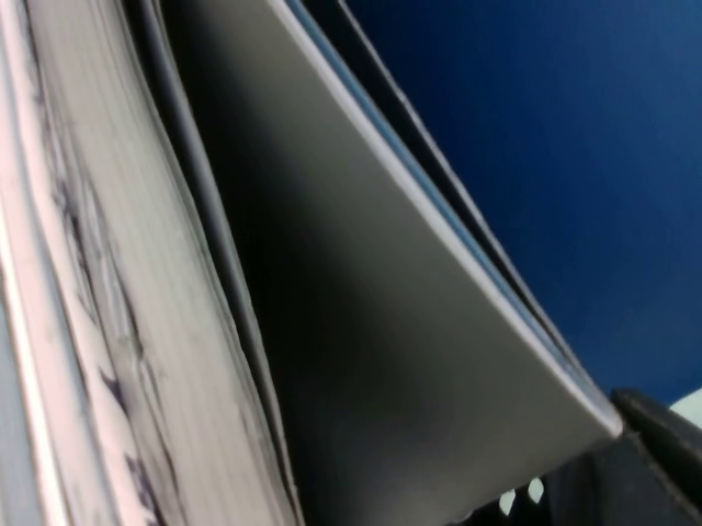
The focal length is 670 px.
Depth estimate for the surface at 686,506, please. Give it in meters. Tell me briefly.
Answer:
In this image, the depth of the surface at 686,506 is roughly 0.077 m.
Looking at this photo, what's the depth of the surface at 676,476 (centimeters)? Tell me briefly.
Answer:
The range from the camera to the surface at 676,476 is 8.7 cm.
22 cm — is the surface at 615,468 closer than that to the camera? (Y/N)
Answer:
Y
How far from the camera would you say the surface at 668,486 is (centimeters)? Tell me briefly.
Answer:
Along the camera's viewing axis, the surface at 668,486 is 8.2 cm out.
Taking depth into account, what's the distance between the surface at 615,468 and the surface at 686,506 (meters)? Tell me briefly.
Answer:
The estimated distance from the surface at 686,506 to the surface at 615,468 is 0.011 m.
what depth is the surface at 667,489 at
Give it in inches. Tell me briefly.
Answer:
The camera is separated from the surface at 667,489 by 3.2 in.
